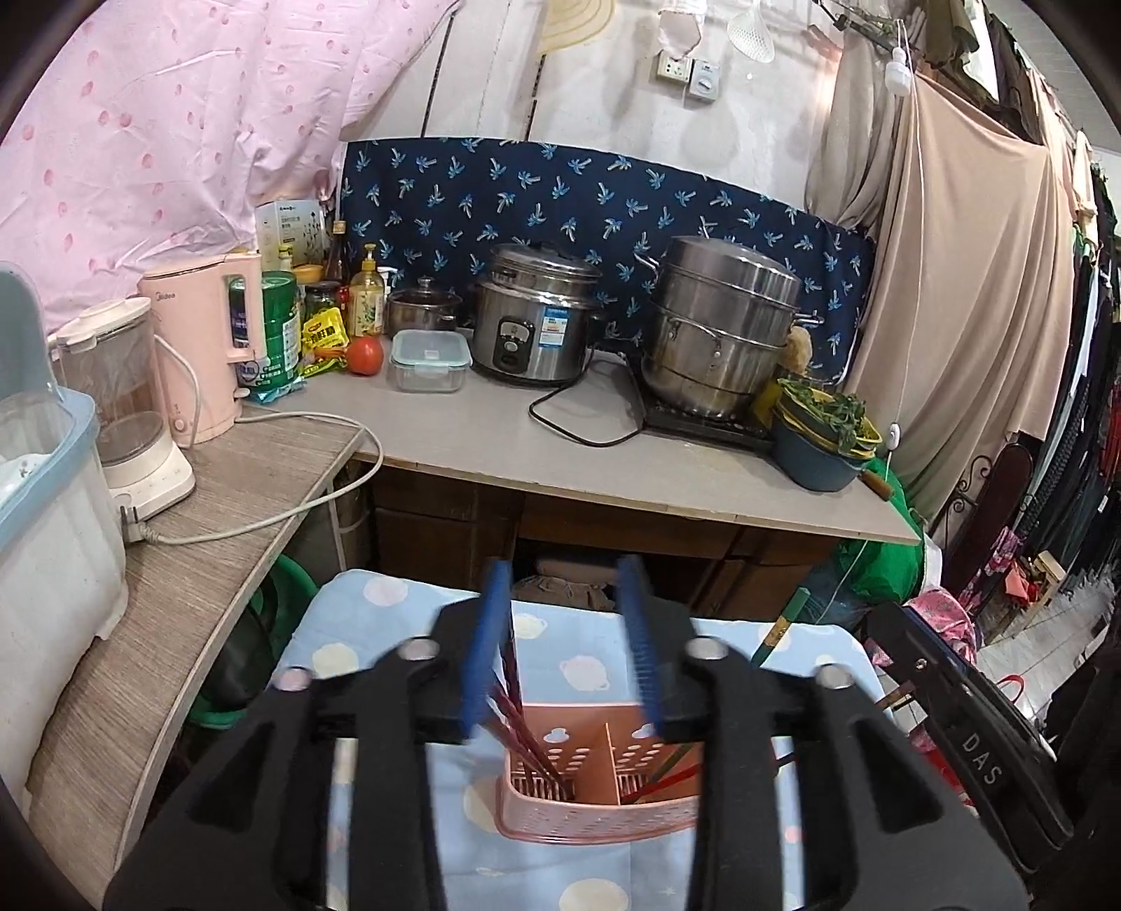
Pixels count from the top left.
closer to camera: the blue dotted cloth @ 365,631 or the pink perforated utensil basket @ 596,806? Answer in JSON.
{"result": "pink perforated utensil basket"}

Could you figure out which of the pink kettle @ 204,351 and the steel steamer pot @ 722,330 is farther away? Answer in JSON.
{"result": "steel steamer pot"}

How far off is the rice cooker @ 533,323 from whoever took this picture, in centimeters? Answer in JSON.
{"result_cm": 77}

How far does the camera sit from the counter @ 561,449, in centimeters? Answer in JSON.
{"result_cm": 68}

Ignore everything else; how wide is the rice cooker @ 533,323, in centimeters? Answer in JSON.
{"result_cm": 23}

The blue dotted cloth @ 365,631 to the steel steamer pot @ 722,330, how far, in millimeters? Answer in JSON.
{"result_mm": 696}

